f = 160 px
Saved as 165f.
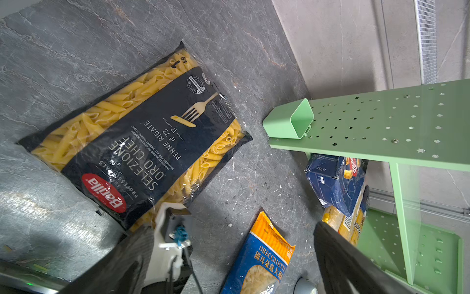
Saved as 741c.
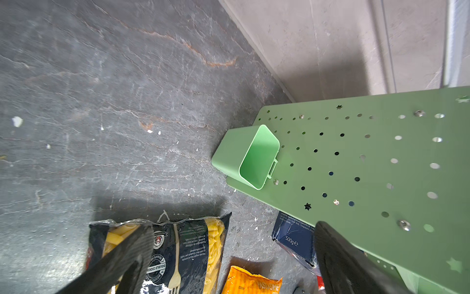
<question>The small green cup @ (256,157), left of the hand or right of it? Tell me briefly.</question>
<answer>The answer is right.</answer>
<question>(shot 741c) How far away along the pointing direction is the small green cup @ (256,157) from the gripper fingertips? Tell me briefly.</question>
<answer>20.7 centimetres along the approach axis.</answer>
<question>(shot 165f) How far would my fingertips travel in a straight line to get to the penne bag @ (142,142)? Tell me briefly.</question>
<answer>Approximately 18.6 centimetres.</answer>
